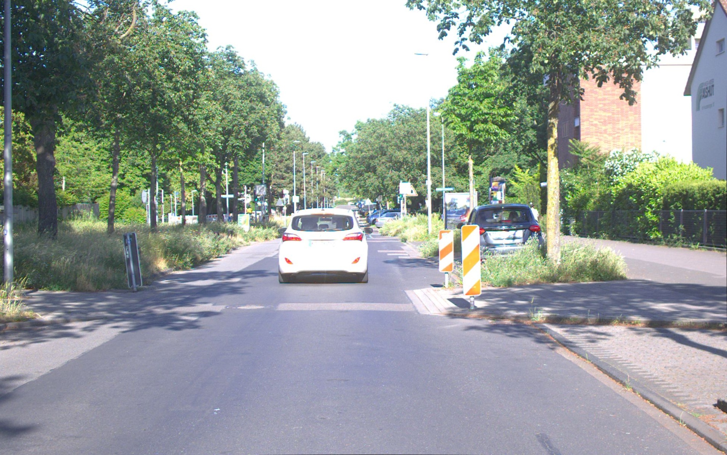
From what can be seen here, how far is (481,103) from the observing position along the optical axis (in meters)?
40.8

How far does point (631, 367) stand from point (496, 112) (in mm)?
28945

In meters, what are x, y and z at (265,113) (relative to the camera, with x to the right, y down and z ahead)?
(-4.80, -5.45, 64.94)

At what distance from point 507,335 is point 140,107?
87.1 feet

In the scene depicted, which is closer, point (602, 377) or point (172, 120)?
point (602, 377)

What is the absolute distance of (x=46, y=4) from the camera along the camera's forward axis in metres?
24.0

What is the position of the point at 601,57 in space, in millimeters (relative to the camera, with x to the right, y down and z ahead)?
(4385, -2986, 23648)

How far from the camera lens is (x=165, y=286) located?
25446 mm

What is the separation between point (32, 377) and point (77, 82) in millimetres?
12467

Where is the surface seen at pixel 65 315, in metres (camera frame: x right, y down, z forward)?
(-4.18, 1.29, 18.35)

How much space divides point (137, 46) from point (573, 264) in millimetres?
16750

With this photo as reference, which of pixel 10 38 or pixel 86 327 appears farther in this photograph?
pixel 10 38

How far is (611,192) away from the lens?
49892 mm

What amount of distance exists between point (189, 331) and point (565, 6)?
10.3 metres

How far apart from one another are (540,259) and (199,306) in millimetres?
8443

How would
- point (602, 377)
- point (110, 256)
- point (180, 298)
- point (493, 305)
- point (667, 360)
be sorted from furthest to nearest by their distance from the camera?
point (110, 256), point (180, 298), point (493, 305), point (667, 360), point (602, 377)

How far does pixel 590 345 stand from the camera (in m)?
14.5

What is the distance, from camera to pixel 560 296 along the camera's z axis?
20.0 metres

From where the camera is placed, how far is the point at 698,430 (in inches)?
362

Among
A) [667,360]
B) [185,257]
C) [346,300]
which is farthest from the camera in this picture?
[185,257]

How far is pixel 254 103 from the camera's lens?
6440 cm

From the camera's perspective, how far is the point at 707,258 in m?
29.7

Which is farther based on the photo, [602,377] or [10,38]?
[10,38]
